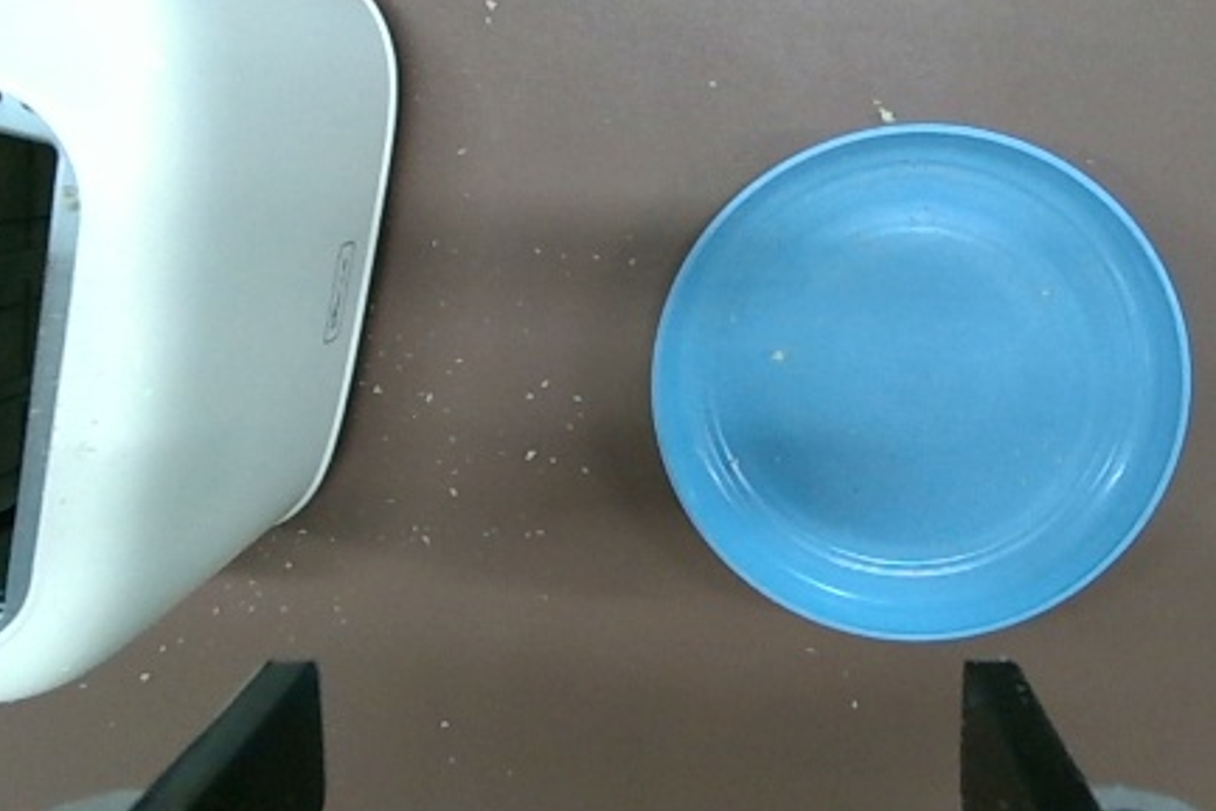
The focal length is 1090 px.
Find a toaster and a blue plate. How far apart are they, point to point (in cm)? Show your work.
Toaster: pixel (127, 105), depth ~ 26.5 cm
Blue plate: pixel (925, 360), depth ~ 42.2 cm
Offset across the image ~ 23.8 cm
Depth offset = 42.2 - 26.5 = 15.7 cm
Straight-line distance = sqrt(offset across the image**2 + depth offset**2) = sqrt(23.8**2 + 15.7**2) = 28.5 cm
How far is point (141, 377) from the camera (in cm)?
27.9
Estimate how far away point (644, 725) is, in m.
0.46
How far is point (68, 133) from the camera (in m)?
0.27
